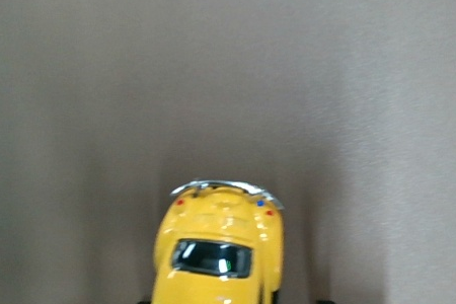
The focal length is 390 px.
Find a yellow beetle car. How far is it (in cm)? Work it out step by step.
Location: (218, 250)
Edges: (153, 291), (276, 302)
Size in the image = sqrt((276 - 153)^2 + (302 - 291)^2) = 123 px
Physical size ≈ 4.0 cm
Distance from the camera = focal length * physical size / size in the image = 390 * 4.0 / 123 = 12.7 cm
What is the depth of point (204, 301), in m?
0.12
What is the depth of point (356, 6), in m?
0.14
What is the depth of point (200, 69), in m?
0.14
